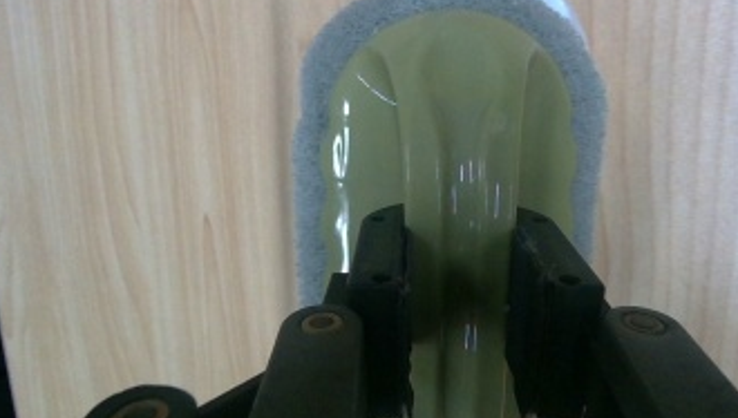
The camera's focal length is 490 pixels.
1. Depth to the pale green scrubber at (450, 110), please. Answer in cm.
9.3 cm
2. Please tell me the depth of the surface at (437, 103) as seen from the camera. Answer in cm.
9.3 cm
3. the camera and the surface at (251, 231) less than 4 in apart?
No
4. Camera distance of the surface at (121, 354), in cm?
28.1 cm
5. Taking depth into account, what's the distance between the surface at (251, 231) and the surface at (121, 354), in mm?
128 mm
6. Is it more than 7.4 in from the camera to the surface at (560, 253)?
No
